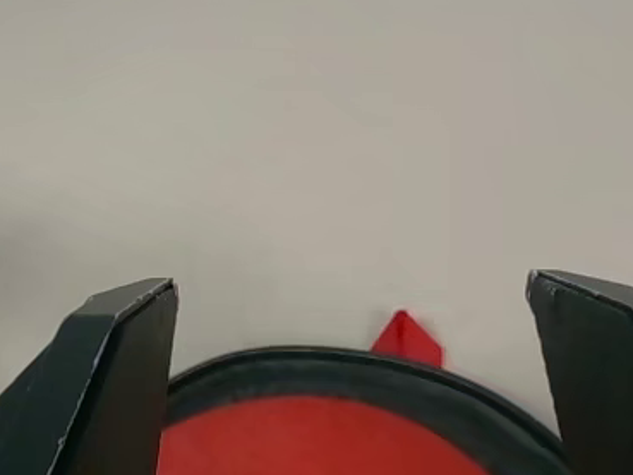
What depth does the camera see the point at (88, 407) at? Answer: around 65 mm
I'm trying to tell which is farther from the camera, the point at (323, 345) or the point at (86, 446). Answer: the point at (323, 345)
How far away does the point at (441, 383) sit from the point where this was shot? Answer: around 199 mm
